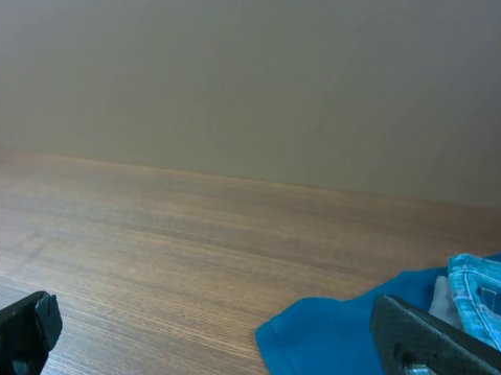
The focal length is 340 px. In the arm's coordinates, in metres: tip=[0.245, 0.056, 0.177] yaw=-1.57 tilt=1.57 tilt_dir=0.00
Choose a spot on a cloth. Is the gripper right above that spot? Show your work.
Cloth: at (315, 338)
Spot straight below the gripper: below the picture
Offset right in the picture ≈ 0.085 m
Offset up in the picture ≈ 0.140 m
Picture right, in the arm's axes = (cos(yaw), sin(yaw)) = (cos(-1.57), sin(-1.57)) = (0.001, -1.000)
Picture up, in the arm's axes = (-sin(yaw), cos(yaw)) = (1.000, 0.001)
Move = offset right · picture right + offset up · picture up = 0.085 · (0.001, -1.000) + 0.140 · (1.000, 0.001) = (0.140, -0.085) m
Target = tip + move = (0.245, 0.056) + (0.140, -0.085) = (0.385, -0.029) m
Distance to move = √(0.140² + (-0.085)²) = 0.164 m
Lined up (within 0.02 m)? 0.164 ≥ 0.02, so no
